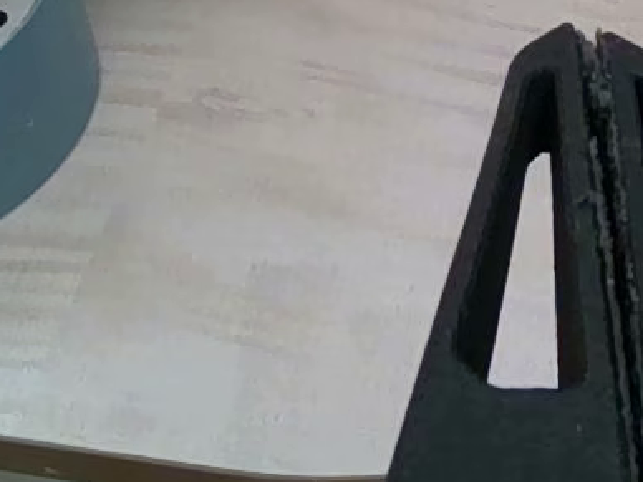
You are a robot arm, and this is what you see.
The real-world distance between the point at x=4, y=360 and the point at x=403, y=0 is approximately 16 cm.
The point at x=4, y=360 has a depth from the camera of 27 cm.
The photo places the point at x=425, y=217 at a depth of 29 cm.
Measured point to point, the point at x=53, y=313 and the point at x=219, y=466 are 6 cm apart.
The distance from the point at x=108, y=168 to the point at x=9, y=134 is 3 cm.
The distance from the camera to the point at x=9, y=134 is 28 cm.
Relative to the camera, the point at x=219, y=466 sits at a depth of 25 cm.
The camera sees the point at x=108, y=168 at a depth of 30 cm.
